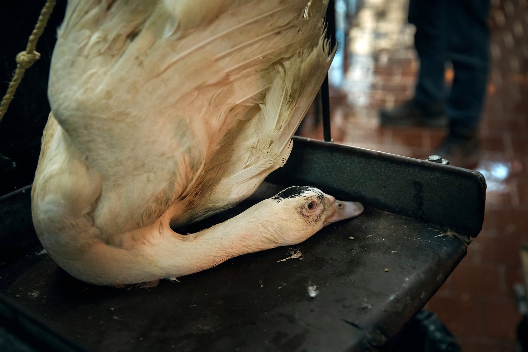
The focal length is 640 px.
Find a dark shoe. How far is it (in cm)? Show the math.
Pixel: (414, 115)
Endpoints: (379, 116), (445, 114)
Apparent span = sqrt((445 - 379)^2 + (116 - 114)^2) = 66 px
Actual span ≈ 27.0 cm
Depth = focal length * actual span / apparent span = 640 * 27.0 / 66 = 261.8 cm
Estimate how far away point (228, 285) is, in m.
1.20
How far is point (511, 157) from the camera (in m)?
2.41
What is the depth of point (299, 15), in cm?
118.8
